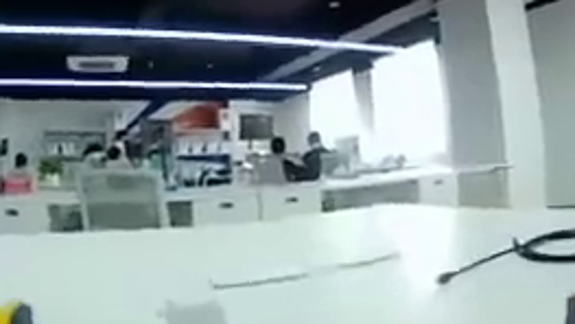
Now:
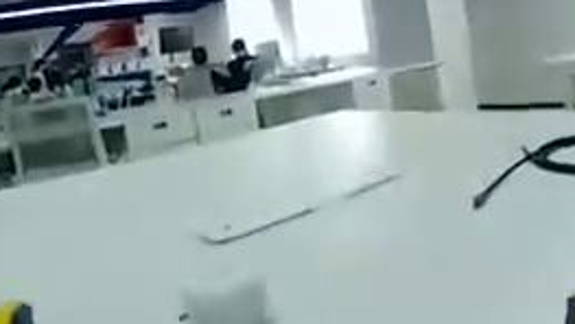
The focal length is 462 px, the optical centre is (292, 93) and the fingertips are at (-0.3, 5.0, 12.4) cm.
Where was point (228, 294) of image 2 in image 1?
[197, 303]
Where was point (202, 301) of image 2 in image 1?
[177, 304]
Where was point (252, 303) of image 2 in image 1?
[215, 315]
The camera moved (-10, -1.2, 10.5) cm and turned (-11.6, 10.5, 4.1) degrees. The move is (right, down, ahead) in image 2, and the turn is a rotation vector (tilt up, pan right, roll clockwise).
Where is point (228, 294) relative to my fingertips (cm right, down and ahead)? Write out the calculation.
Match in image 1: (197, 303)
Lens distortion: significant, but it mostly cancels in the depth
Corrected for the turn = (197, 303) rotated by (11.6, -10.5, -4.1) degrees = (126, 215)
Disparity in x = 126 - 228 = -102 px
Pixels from centre = 126 - 292 = -166 px
Depth = (focal length * move right - pixels from centre * move ahead) / disparity = (462 * (-10) - (-166) * 10.5) / (-102) = (-4620 - (-1743)) / (-102) = -2877 / (-102) = 28.2 cm
Right of the camera ≈ -4.2 cm
Down from the camera ≈ 13.2 cm
From the fingertips = (right, down, depth) - fingertips = (-4.2, 13.2, 28.2) - (-0.3, 5.0, 12.4) = (-3.9, 8.2, 15.8) cm
Between the fingers? no
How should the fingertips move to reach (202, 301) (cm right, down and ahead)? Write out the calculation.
Match in image 1: (177, 304)
Lens distortion: significant, but it mostly cancels in the depth
Corrected for the turn = (177, 304) rotated by (11.6, -10.5, -4.1) degrees = (106, 218)
Disparity in x = 106 - 202 = -96 px
Pixels from centre = 106 - 292 = -186 px
Depth = (focal length * move right - pixels from centre * move ahead) / disparity = (462 * (-10) - (-186) * 10.5) / (-96) = (-4620 - (-1953)) / (-96) = -2667 / (-96) = 27.8 cm
Right of the camera ≈ -5.9 cm
Down from the camera ≈ 13.6 cm
From the fingertips = (right, down, depth) - fingertips = (-5.9, 13.6, 27.8) - (-0.3, 5.0, 12.4) = (-5.6, 8.6, 15.4) cm
Between the fingers? no
